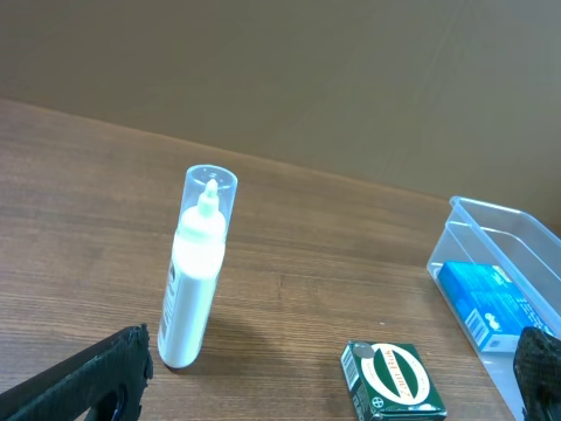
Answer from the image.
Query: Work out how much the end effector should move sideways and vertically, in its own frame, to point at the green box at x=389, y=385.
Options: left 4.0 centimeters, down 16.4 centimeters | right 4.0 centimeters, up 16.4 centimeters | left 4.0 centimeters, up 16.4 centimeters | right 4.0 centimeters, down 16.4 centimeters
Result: right 4.0 centimeters, down 16.4 centimeters
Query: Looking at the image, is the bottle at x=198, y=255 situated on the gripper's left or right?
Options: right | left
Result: left
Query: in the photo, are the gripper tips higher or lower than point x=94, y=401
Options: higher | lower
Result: higher
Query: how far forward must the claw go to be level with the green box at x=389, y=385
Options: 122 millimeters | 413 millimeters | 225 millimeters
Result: 122 millimeters
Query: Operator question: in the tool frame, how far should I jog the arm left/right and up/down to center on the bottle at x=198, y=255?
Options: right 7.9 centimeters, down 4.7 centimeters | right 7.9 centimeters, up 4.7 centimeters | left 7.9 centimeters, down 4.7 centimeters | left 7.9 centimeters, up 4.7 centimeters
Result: left 7.9 centimeters, down 4.7 centimeters
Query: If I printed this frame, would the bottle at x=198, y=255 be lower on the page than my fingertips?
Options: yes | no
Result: no
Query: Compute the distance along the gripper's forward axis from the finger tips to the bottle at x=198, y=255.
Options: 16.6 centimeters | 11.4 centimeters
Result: 11.4 centimeters
